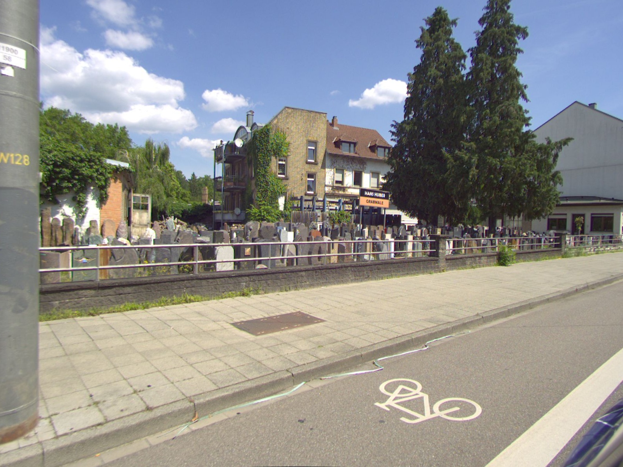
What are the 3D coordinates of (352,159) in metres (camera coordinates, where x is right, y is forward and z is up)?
(4.28, 40.73, 7.45)

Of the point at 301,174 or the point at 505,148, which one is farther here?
the point at 301,174

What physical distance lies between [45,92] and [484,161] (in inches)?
915

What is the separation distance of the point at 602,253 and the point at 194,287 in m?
22.7

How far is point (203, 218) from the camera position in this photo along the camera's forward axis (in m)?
47.1

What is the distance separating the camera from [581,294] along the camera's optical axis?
9127 millimetres

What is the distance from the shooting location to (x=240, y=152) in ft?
128

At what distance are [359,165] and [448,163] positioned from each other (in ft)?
59.1

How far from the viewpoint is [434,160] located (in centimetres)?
2628

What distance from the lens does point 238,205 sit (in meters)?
42.8

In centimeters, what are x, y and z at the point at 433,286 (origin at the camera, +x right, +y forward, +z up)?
(265, 856, -111)

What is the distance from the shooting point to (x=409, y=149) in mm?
27620

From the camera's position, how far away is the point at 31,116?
8.02 ft

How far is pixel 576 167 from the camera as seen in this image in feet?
132

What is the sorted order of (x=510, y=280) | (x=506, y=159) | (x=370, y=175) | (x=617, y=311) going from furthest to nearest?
(x=370, y=175), (x=506, y=159), (x=510, y=280), (x=617, y=311)

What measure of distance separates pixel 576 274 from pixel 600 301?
13.1 feet

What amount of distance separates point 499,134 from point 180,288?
21774 millimetres

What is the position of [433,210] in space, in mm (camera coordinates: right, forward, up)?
(8895, 28651, 1644)

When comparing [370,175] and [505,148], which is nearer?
[505,148]

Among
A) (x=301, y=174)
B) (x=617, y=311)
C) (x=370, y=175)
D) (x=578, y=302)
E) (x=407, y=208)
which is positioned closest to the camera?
(x=617, y=311)

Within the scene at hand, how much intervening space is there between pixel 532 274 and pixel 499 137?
13.9m

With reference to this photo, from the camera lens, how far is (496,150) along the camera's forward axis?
885 inches
